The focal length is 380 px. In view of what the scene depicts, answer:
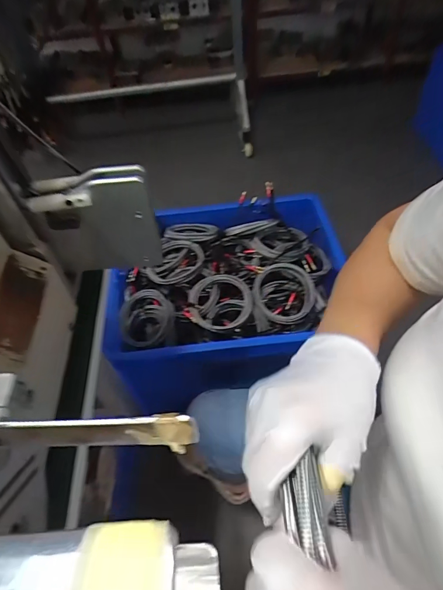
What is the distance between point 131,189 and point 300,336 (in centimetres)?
55.1

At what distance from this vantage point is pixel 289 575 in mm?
178

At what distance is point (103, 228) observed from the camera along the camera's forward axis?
0.380 metres

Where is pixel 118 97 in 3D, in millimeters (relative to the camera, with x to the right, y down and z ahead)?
(-477, -914, 1739)

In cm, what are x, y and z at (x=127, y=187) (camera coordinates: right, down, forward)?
(-8.6, -9.9, 34.7)

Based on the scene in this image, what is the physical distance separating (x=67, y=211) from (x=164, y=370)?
60.5 centimetres

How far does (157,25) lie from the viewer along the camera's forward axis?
1.843m

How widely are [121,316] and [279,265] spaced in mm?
408

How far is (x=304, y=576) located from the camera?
0.580 feet

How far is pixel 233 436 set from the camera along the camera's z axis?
1.967ft

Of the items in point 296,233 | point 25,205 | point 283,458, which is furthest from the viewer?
point 296,233

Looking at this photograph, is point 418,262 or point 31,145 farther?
point 31,145

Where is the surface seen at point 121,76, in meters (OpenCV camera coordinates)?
(-0.573, -1.258, 2.164)

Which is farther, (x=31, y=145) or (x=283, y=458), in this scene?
(x=31, y=145)

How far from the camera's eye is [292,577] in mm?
177

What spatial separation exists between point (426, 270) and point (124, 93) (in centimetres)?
175.6

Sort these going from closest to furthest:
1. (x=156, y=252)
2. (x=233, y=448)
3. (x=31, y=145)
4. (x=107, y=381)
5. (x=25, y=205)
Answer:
1. (x=25, y=205)
2. (x=156, y=252)
3. (x=233, y=448)
4. (x=107, y=381)
5. (x=31, y=145)

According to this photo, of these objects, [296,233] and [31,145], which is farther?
[31,145]

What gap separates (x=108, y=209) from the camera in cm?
36.2

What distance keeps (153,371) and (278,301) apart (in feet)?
1.153

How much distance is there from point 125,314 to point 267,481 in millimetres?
772

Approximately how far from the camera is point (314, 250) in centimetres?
101.5

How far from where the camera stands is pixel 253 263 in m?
0.977
